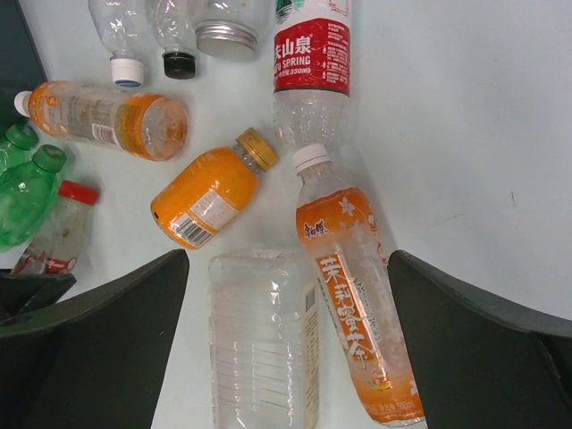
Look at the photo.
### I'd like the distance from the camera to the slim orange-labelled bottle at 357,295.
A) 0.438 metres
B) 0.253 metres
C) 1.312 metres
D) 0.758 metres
B)

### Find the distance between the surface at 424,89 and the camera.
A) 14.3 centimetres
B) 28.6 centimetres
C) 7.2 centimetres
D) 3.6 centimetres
B)

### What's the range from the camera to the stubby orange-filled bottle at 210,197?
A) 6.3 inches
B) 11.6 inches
B)

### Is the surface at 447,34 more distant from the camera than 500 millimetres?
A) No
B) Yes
A)

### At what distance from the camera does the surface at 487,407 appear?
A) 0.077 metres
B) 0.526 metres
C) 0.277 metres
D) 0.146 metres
A)

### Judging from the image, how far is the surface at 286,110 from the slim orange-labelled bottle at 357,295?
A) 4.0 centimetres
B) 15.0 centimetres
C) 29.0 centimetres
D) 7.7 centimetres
B)

